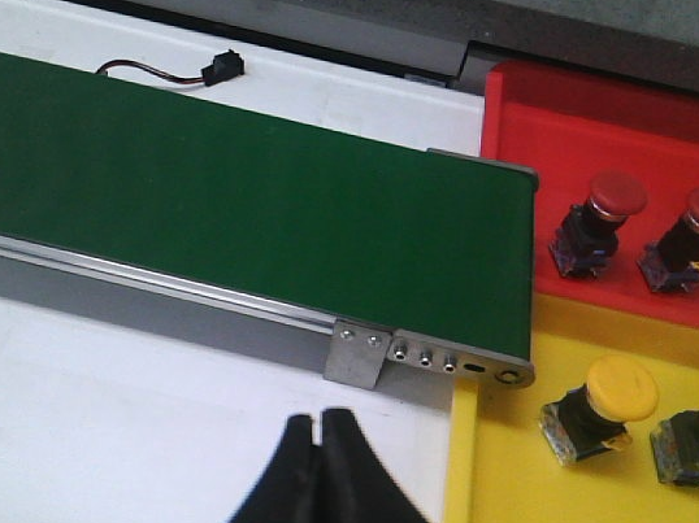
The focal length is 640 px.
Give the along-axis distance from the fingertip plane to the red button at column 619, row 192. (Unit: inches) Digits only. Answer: 12.5
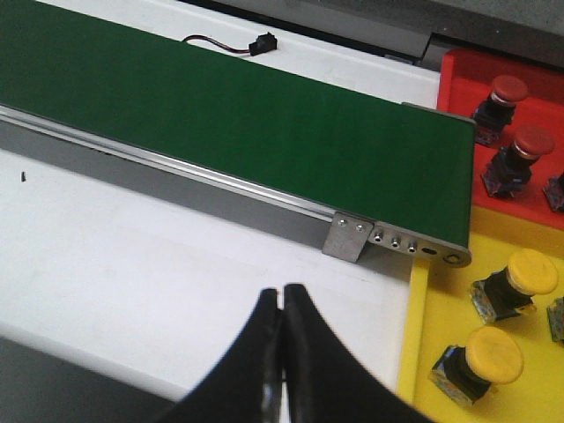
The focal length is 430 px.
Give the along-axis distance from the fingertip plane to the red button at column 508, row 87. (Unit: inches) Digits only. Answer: 14.7
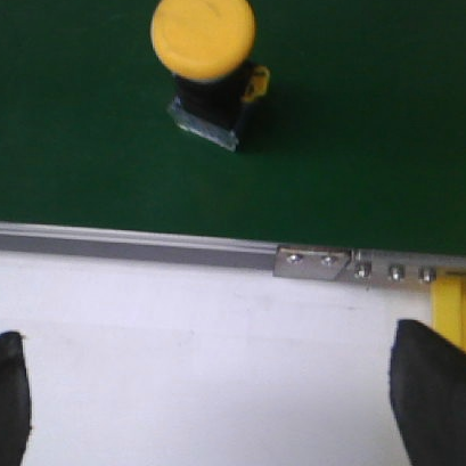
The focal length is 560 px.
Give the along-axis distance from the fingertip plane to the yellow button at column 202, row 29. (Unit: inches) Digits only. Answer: 4.4
